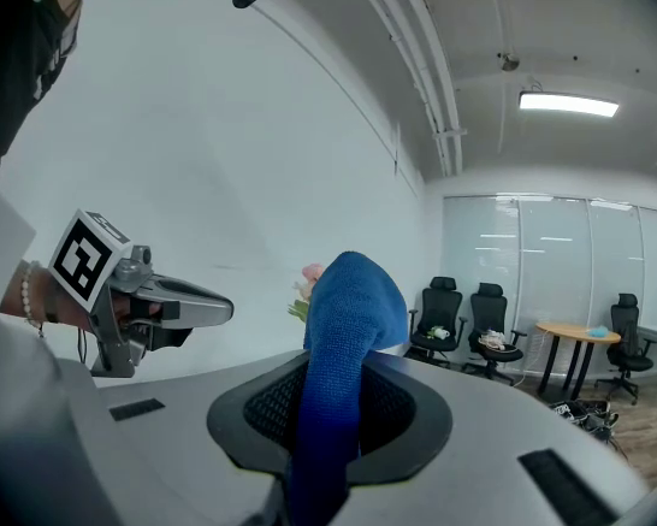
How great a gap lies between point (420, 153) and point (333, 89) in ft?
6.875

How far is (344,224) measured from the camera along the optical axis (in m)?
0.968

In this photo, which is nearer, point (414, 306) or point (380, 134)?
point (380, 134)

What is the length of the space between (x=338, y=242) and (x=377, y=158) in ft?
2.599

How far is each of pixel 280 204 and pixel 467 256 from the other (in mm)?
2537

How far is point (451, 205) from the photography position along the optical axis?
226.3 centimetres

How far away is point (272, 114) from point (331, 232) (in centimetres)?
57.5

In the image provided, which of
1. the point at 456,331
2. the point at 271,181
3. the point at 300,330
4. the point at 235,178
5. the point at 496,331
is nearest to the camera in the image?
the point at 235,178

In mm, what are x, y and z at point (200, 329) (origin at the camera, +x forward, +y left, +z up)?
(459, 374, -193)

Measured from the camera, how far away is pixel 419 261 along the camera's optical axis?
231.0cm

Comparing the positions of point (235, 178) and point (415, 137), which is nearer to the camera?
point (235, 178)

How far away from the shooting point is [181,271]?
1.378 feet

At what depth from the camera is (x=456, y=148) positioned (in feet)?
5.559

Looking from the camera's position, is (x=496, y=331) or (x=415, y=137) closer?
(x=496, y=331)

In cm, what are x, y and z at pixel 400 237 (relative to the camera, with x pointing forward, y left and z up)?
(166.0, -68.7, 24.3)

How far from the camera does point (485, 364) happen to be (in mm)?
1633

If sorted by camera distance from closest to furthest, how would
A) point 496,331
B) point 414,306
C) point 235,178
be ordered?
point 235,178 < point 496,331 < point 414,306

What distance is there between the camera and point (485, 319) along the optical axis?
1.700 m

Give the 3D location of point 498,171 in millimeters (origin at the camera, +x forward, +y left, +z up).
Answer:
(1807, -2413, 1305)

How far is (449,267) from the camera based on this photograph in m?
2.238

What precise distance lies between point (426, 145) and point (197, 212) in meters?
3.308

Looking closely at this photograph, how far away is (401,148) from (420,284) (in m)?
1.819

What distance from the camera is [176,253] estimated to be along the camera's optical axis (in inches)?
16.07
